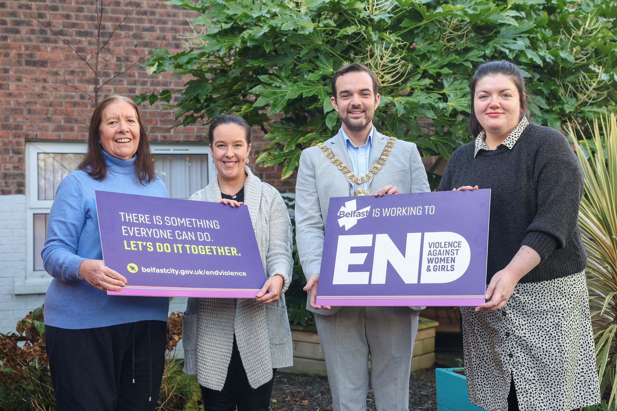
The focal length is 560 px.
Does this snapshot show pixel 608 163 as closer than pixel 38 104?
Yes

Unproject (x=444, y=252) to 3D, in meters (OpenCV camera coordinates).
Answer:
(0.56, 0.19, 2.28)

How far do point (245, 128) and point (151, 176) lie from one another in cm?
52

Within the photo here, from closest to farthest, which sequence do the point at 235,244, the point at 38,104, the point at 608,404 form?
the point at 235,244
the point at 608,404
the point at 38,104

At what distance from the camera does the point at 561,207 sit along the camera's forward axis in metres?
2.12

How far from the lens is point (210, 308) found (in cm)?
267

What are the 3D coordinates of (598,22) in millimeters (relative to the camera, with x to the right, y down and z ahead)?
(2547, -1610, 4895)

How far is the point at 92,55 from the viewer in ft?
19.5

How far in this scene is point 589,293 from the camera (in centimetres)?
383

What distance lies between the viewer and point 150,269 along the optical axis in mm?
2383

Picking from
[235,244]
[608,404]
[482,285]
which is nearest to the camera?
[482,285]

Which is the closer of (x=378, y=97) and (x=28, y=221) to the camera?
(x=378, y=97)

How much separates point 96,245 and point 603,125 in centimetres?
348

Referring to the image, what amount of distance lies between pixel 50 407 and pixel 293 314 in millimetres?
2284

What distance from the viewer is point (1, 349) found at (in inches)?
145

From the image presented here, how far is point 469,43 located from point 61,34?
13.7 ft

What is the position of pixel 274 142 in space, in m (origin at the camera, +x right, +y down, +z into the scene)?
(-0.28, -0.51, 4.54)

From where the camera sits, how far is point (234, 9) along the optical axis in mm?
4383

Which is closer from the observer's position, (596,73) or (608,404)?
(608,404)

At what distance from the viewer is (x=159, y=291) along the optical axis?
2334 millimetres

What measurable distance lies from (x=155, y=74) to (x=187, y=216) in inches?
158

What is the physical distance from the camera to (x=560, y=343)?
220cm

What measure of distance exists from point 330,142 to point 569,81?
122 inches
